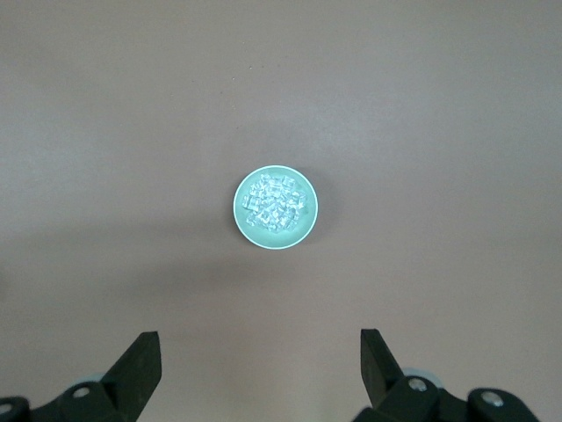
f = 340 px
Input: Tell me if the fingertips are on the left or right side of the bowl seen at (239,211) as seen in the image.
Output: Right.
Input: In reach or out of reach: with a 80 cm straight-line reach from the fingertips, is the ice within reach? Return a boolean.
Output: True
